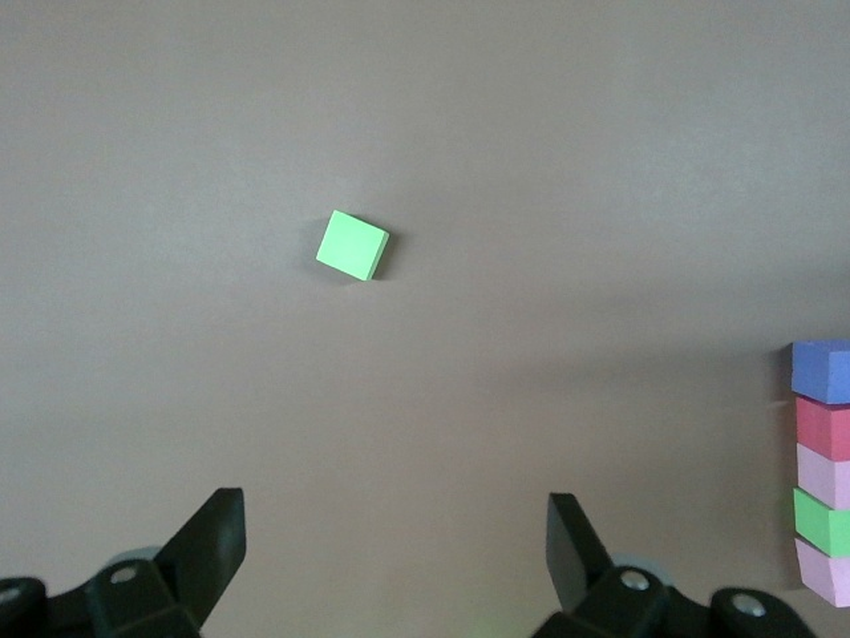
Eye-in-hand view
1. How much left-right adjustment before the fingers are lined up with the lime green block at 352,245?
left 3.0 in
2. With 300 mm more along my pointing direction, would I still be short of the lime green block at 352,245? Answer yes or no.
yes
